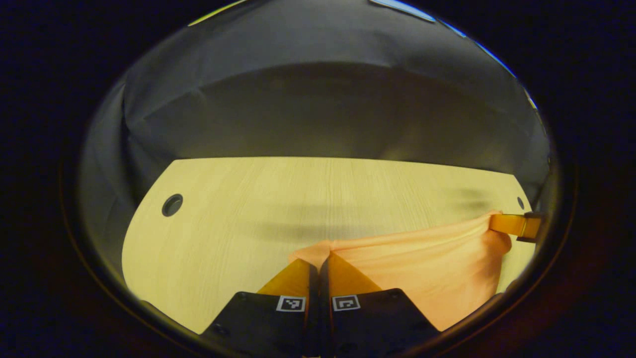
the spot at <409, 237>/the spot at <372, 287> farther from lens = spot at <409, 237>
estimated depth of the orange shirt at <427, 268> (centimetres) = 14.8
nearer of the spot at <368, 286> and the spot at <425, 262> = spot at <368, 286>
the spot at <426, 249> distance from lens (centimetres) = 17.1
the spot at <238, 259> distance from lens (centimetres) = 17.1
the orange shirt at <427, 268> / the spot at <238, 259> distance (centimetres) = 25.9
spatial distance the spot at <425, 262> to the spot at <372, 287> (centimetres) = 14.2
